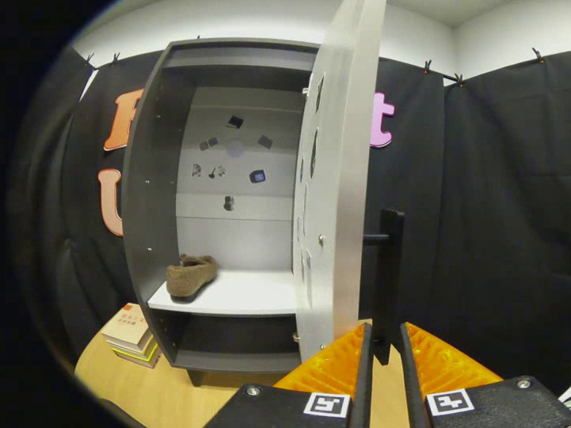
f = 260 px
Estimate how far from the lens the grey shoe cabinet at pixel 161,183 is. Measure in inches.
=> Maybe 24.5 inches.
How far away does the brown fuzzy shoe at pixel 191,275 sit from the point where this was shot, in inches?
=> Roughly 20.9 inches.
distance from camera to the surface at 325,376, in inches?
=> Looks like 3.3 inches.
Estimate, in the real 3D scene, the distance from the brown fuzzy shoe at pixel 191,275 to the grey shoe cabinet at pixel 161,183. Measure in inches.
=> It comes to 10.8 inches.
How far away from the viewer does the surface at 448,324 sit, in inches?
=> 38.8 inches from the camera.
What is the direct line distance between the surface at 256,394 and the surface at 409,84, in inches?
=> approx 53.6 inches
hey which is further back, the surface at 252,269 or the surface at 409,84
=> The surface at 409,84 is further away.
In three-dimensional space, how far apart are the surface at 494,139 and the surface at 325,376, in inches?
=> My estimate is 47.0 inches.
